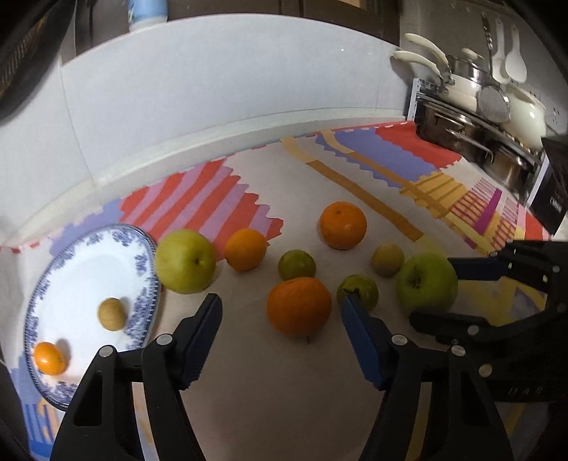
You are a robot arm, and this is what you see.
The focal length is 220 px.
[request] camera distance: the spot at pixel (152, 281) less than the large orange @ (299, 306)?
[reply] no
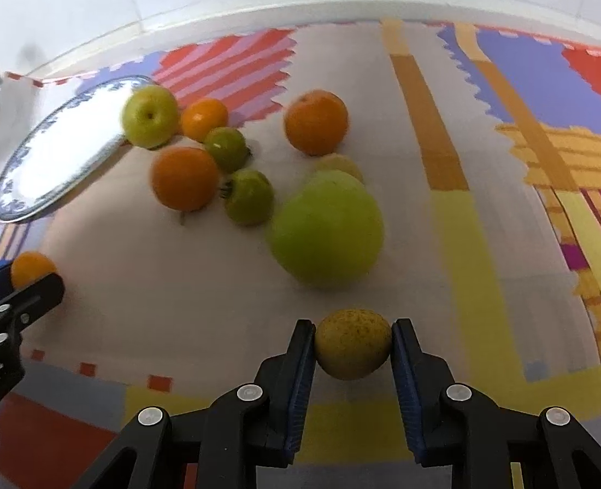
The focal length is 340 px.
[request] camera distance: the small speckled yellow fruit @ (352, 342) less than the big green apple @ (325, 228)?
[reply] yes
